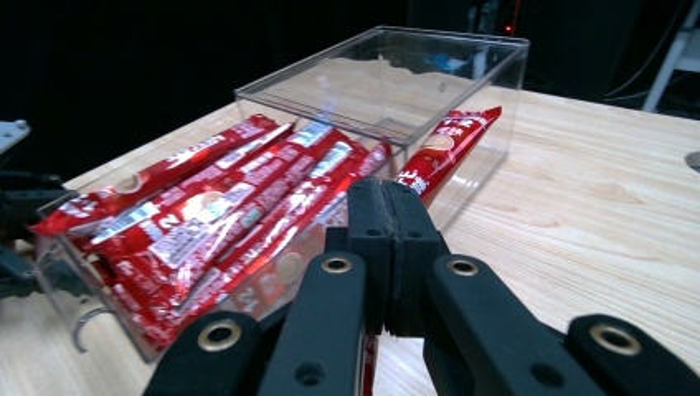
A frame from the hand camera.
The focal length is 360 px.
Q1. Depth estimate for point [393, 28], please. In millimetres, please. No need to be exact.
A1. 377 millimetres.

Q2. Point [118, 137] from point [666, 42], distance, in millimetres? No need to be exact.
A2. 2075 millimetres.

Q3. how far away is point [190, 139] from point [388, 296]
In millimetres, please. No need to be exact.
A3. 447 millimetres.

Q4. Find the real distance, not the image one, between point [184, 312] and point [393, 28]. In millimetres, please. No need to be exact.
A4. 342 millimetres.

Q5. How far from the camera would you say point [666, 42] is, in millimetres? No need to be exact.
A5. 1478 millimetres.

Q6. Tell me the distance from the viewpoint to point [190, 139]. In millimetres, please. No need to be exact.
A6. 462 millimetres.

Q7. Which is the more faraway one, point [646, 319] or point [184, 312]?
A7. Point [646, 319].

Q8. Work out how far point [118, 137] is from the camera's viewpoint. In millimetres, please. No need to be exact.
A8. 1004 millimetres.

